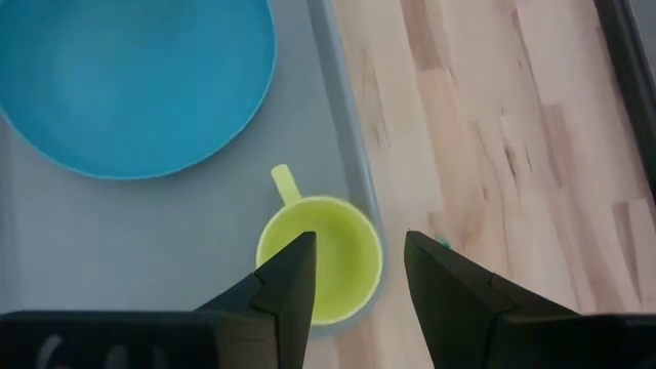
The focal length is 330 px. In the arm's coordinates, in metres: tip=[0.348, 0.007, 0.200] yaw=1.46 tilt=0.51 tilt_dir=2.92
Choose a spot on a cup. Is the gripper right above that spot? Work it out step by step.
Cup: pixel (350, 249)
Where the gripper would land: (327, 239)
Gap right in the picture ≈ 0.019 m
Gap up in the picture ≈ -0.009 m
Picture right, in the arm's axes = (cos(yaw), sin(yaw)) = (cos(1.46), sin(1.46)) = (0.111, 0.994)
Picture up, in the arm's axes = (-sin(yaw), cos(yaw)) = (-0.994, 0.111)
Move = gap right · picture right + gap up · picture up = 0.019 · (0.111, 0.994) + (-0.009) · (-0.994, 0.111) = (0.011, 0.018) m
New position = tip + move = (0.348, 0.007) + (0.011, 0.018) = (0.359, 0.025) m
Distance to move = √(0.011² + 0.018²) = 0.021 m
Lined up (within 0.02 m)? 0.021 ≥ 0.02, so no
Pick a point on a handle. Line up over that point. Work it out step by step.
Handle: pixel (283, 178)
Where the gripper would land: (327, 239)
Gap right in the picture ≈ -0.036 m
Gap up in the picture ≈ 0.044 m
Picture right, in the arm's axes = (cos(yaw), sin(yaw)) = (cos(1.46), sin(1.46)) = (0.111, 0.994)
Picture up, in the arm's axes = (-sin(yaw), cos(yaw)) = (-0.994, 0.111)
Move = gap right · picture right + gap up · picture up = -0.036 · (0.111, 0.994) + 0.044 · (-0.994, 0.111) = (-0.048, -0.031) m
New position = tip + move = (0.348, 0.007) + (-0.048, -0.031) = (0.300, -0.024) m
Distance to move = √((-0.048)² + (-0.031)²) = 0.057 m
Lined up to begin with (within 0.02 m)? 0.057 ≥ 0.02, so no
